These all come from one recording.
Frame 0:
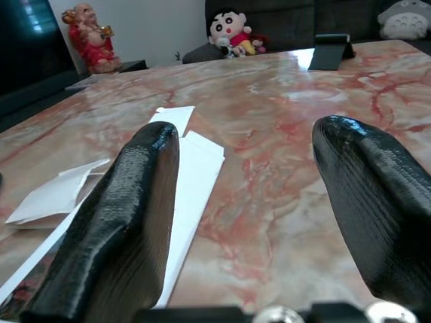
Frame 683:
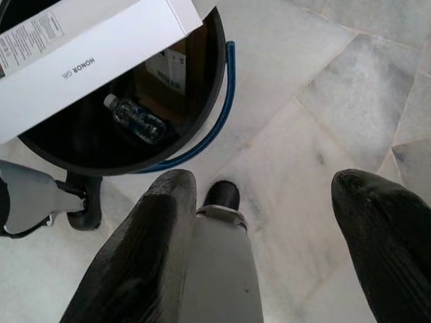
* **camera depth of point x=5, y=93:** 325 millimeters
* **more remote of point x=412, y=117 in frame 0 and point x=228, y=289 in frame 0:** point x=412, y=117 in frame 0
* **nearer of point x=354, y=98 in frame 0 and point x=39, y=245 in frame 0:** point x=39, y=245 in frame 0
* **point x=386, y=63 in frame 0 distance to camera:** 598 millimeters
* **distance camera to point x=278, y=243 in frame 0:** 240 millimeters
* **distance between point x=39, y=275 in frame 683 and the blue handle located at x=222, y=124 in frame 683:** 566 millimeters
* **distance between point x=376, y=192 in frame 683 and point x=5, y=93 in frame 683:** 371 millimeters
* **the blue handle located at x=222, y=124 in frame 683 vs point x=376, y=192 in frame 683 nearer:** point x=376, y=192 in frame 683
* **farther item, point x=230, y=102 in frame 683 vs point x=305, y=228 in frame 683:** point x=305, y=228 in frame 683
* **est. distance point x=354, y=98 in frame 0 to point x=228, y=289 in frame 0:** 371 millimeters
